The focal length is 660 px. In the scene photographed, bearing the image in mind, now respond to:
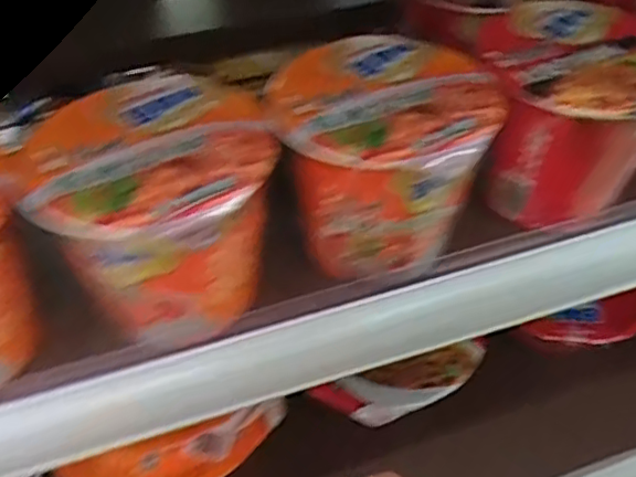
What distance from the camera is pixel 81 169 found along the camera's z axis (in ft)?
0.94

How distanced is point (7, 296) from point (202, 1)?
0.36 m

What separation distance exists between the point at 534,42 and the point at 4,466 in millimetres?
350

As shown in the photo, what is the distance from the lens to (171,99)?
0.32m

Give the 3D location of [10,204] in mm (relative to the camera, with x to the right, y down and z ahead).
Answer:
(-124, -14, 268)

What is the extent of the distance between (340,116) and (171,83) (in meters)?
0.09

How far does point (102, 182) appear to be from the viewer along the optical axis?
278 millimetres

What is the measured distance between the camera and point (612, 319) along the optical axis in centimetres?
60.4

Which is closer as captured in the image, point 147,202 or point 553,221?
point 147,202

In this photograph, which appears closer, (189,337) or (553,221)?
(189,337)

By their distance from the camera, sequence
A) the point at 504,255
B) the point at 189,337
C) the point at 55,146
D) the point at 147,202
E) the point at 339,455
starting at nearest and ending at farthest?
1. the point at 147,202
2. the point at 55,146
3. the point at 189,337
4. the point at 504,255
5. the point at 339,455

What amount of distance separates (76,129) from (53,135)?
0.01 m

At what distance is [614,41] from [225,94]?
0.21 m

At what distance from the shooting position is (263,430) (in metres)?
0.53

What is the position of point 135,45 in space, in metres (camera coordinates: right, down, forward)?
(-0.166, -0.175, 0.602)

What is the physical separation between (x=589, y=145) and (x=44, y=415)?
0.30 metres

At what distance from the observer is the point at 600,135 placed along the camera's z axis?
32.0 centimetres

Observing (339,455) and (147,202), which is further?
(339,455)

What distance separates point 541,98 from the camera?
32.3cm

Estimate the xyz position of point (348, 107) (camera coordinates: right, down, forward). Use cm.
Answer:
(1.4, -6.2, 31.7)

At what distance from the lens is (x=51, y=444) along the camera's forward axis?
33.2 cm

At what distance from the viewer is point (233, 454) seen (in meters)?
0.51

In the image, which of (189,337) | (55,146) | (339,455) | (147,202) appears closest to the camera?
(147,202)
